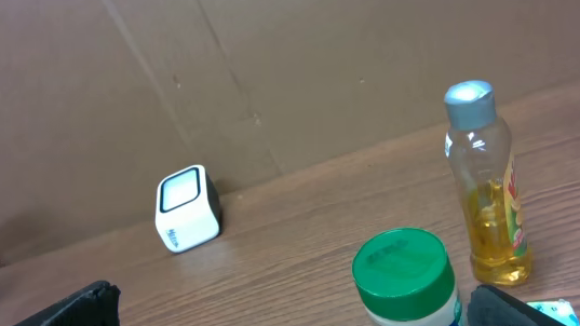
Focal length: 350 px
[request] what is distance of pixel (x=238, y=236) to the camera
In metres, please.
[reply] about 0.523 metres
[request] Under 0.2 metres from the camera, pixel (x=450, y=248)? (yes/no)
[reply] no
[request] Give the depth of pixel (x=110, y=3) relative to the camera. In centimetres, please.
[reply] about 56.9 centimetres
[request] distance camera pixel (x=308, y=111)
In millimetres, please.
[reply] about 601 millimetres
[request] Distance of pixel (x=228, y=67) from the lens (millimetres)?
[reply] about 588 millimetres
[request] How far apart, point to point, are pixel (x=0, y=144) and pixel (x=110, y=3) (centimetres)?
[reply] about 40.2 centimetres
